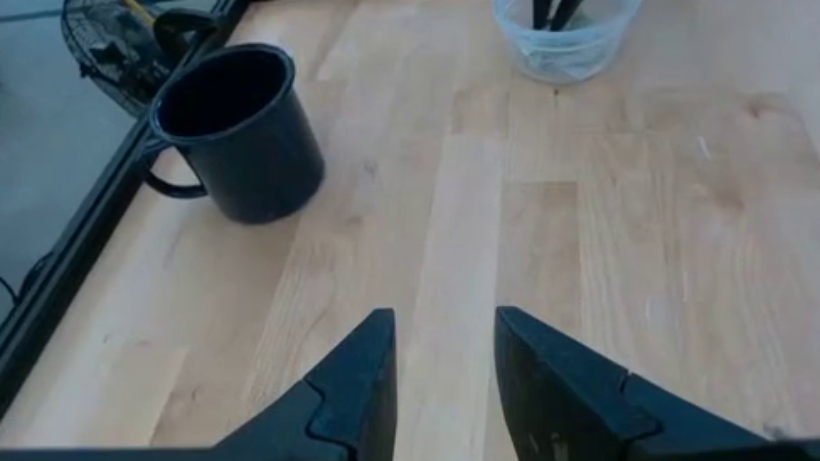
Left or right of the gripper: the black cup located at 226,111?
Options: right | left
left
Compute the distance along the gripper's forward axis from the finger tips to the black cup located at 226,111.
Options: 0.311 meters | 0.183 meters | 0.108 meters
0.311 meters
